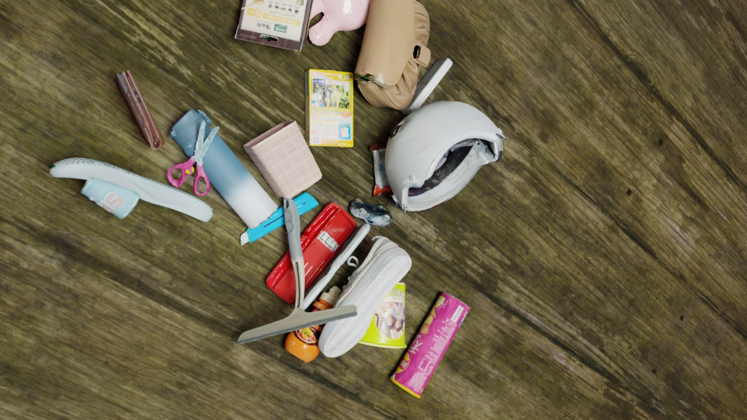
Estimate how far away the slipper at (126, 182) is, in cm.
84.5
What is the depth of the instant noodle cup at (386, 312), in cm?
103.6
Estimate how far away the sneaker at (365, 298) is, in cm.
96.9
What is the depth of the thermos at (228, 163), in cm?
91.1
